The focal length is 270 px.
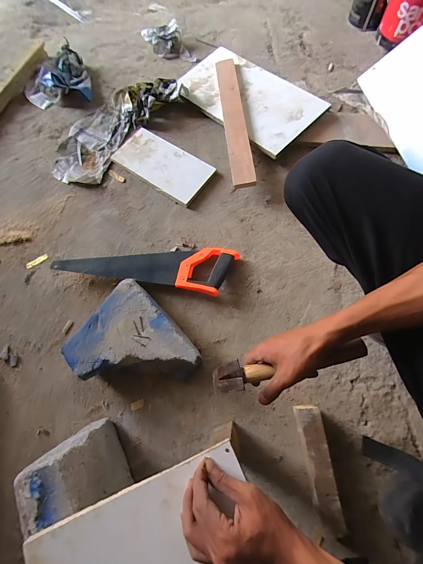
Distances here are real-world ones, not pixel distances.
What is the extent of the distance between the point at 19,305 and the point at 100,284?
0.21m

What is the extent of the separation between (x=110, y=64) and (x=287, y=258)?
86.3 cm

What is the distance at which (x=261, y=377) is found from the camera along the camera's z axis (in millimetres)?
383

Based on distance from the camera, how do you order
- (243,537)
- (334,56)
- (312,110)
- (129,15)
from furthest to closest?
(129,15)
(334,56)
(312,110)
(243,537)

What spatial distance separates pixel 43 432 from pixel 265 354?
0.51 meters

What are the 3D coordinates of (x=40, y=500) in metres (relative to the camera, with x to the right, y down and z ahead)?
(-0.223, 0.284, 0.353)

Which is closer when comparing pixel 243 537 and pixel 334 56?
pixel 243 537

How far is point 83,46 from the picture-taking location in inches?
35.46

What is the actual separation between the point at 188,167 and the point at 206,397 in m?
0.57

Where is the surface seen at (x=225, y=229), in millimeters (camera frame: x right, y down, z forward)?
(35, -132, 681)

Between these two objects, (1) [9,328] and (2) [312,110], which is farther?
(2) [312,110]

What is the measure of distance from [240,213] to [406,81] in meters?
0.57

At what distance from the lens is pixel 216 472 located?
0.32 meters

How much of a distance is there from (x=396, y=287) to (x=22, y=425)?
732mm

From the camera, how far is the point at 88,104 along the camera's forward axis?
82.4 centimetres

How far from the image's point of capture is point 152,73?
85.0 centimetres

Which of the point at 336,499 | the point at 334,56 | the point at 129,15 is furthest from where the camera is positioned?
the point at 129,15

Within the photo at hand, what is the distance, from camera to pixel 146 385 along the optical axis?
0.59m

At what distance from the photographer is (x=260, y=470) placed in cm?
52.1

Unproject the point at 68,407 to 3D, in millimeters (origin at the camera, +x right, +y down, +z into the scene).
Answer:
(-308, 269, 582)

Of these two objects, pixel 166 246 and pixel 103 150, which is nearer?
pixel 166 246

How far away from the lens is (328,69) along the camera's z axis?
2.756 ft

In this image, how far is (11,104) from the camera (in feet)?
2.79
